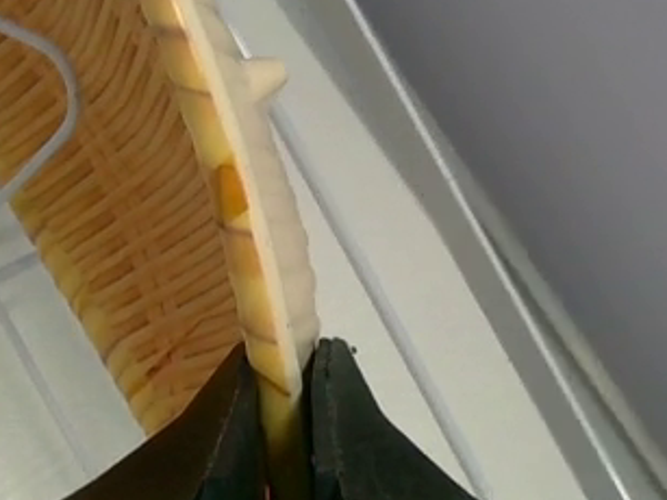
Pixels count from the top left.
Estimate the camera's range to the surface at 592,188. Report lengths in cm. About 36.6 cm.
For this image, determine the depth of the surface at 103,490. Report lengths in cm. About 8.5 cm.
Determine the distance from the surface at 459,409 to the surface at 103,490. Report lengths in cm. About 24.6 cm.
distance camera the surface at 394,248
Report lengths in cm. About 32.6 cm.
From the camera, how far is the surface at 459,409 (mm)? About 318 mm.
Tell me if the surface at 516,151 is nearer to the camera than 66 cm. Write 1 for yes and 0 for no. 1
